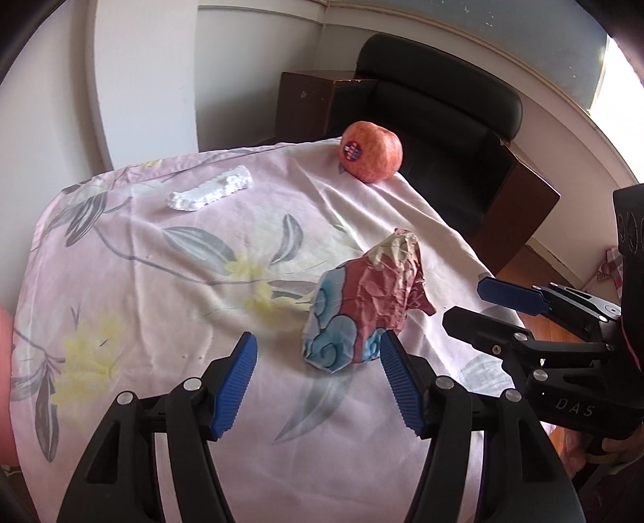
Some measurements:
For the log: distance between the spot at pixel (x=211, y=297) and the apple located at (x=370, y=151)? Use inches. Digits only. 8.9
Can the camera see the white foam strip right now? Yes or no? yes
How far away does the crumpled wrapper located at (x=368, y=305) sit from the point where this was shot? Use inches. Digits only. 5.8
Estimate how far from the lens the table located at (x=141, y=281) is. Use inches. Digits only. 6.5
